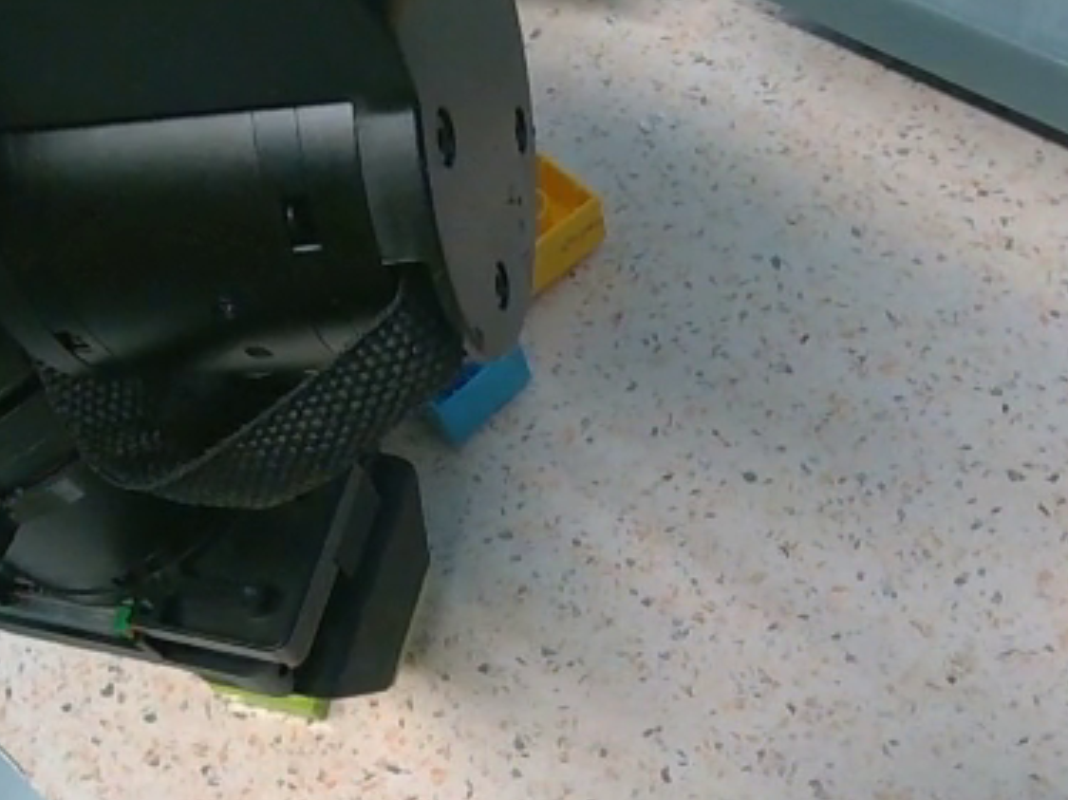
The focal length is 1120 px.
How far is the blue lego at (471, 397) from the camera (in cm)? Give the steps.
Actual span: about 3.3 cm
Endpoints: (437, 429), (522, 353)
Apparent span = sqrt((522 - 437)^2 + (429 - 353)^2) = 114 px
Distance = focal length * actual span / apparent span = 1120 * 3.3 / 114 = 32.4 cm
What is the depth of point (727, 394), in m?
0.326
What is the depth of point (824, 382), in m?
0.322
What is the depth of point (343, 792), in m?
0.293
